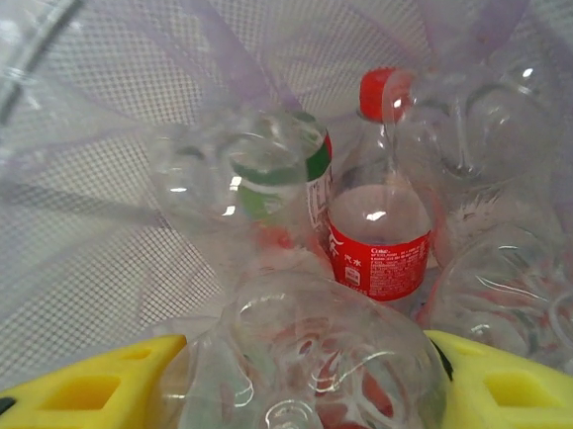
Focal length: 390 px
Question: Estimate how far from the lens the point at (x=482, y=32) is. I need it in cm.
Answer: 14.1 centimeters

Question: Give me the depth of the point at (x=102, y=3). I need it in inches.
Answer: 5.9 inches

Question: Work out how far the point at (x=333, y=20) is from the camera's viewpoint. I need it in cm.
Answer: 17.2 centimeters

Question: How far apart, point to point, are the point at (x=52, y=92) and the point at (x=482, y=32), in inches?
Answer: 6.8 inches

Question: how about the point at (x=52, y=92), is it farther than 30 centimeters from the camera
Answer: no

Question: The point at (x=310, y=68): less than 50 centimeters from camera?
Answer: yes

